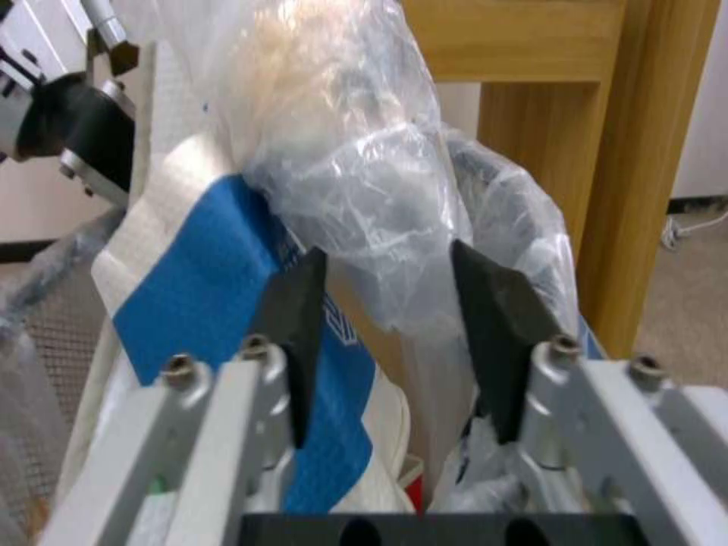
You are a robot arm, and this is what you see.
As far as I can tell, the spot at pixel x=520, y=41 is 0.50 m from the camera.
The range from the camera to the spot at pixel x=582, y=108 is 0.57 m.
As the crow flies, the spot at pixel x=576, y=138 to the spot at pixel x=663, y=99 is 0.13 m.
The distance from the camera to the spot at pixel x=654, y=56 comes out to 0.56 m.
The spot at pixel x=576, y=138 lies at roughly 0.58 m from the camera.
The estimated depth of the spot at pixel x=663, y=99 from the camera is 0.56 m.
